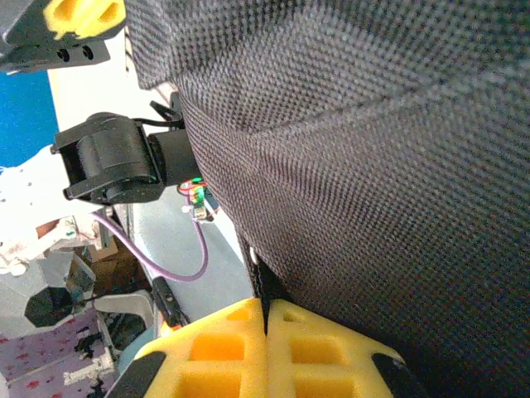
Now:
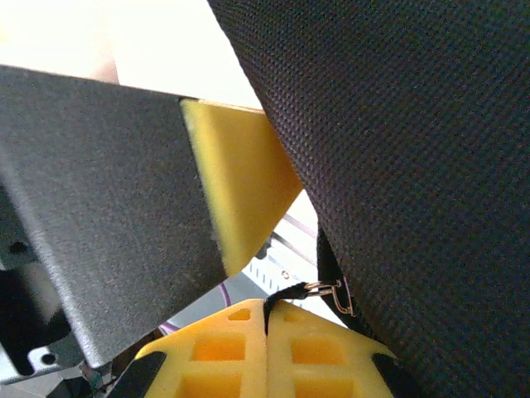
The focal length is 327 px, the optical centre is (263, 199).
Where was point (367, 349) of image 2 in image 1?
on the gripper
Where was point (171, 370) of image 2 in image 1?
on the gripper
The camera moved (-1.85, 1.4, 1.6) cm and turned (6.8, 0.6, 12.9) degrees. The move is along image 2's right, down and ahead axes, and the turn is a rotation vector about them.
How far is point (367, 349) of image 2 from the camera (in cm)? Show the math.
In image 1: it moves with the camera, so can't triangulate
Estimated depth: about 6.4 cm
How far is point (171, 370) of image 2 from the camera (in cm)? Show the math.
In image 1: it moves with the camera, so can't triangulate
Estimated depth: about 5.8 cm
